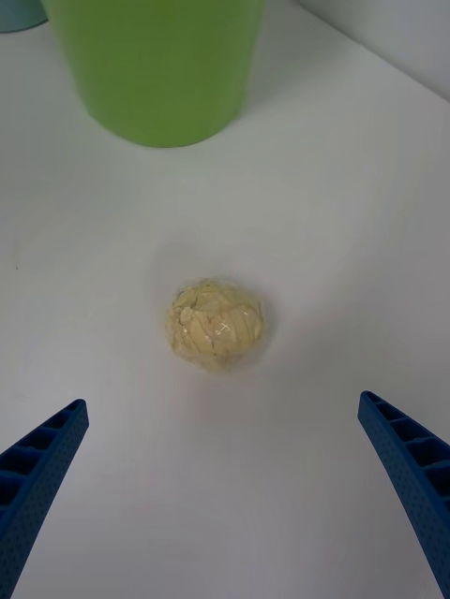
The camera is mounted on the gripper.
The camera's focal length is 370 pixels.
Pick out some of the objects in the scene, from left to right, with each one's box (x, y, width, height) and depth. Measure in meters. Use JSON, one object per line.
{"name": "green plastic cup", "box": [43, 0, 220, 147], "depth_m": 0.234}
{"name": "beige tape ball", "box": [166, 279, 98, 93], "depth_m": 0.228}

